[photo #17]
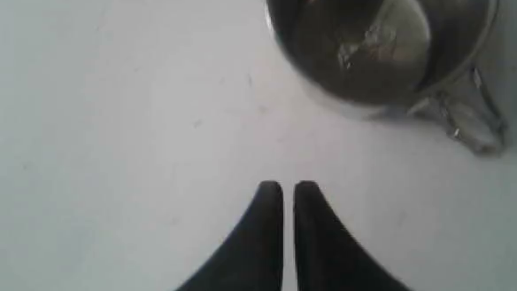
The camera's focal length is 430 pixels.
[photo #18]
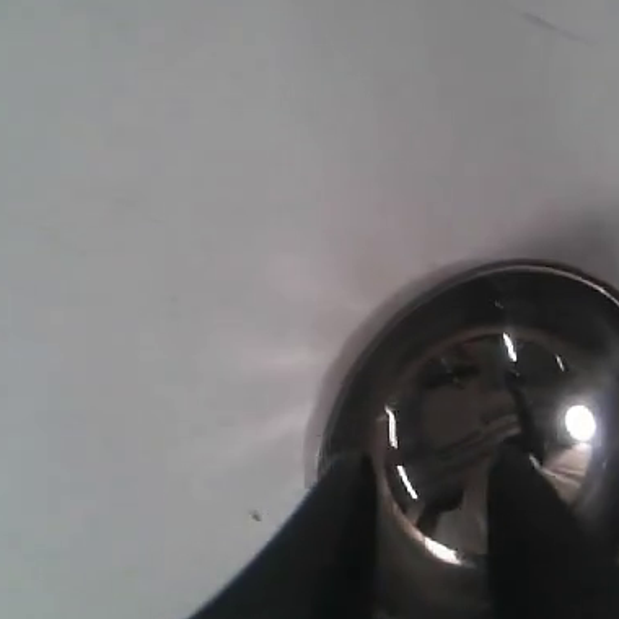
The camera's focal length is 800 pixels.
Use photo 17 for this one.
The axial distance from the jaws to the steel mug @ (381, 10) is 13.8 centimetres.
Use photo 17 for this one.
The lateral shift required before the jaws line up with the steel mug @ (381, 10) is 5.2 centimetres to the right.
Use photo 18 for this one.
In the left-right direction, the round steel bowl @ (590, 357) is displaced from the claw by 5.6 centimetres to the right.
